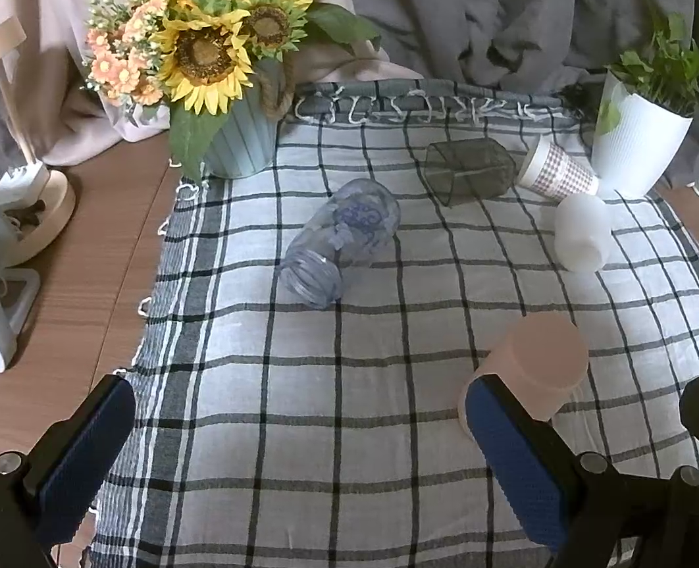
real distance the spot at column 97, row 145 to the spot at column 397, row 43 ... 514mm
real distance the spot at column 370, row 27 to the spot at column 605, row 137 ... 354mm
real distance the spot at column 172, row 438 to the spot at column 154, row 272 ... 190mm
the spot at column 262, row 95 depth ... 398mm
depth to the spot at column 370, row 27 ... 433mm
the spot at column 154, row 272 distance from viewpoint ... 399mm
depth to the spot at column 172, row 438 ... 289mm
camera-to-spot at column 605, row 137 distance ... 456mm
